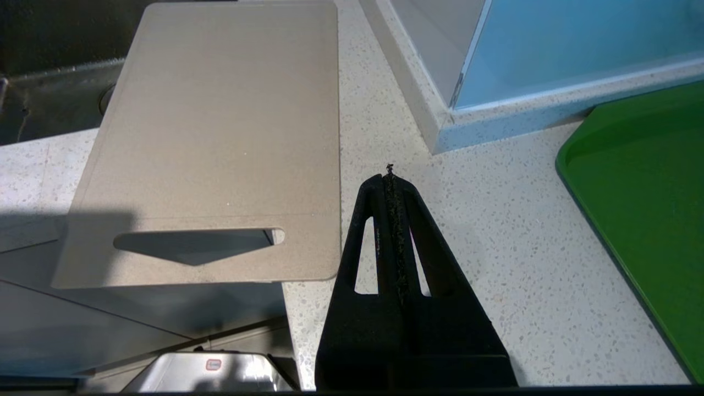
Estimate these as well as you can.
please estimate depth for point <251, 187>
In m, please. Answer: Approximately 0.341m.
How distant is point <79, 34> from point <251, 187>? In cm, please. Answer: Best guess: 62.3cm.
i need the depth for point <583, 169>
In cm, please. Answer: It's roughly 35.0cm from the lens.
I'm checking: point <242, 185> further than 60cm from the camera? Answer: No.
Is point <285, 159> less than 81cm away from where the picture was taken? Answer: Yes.
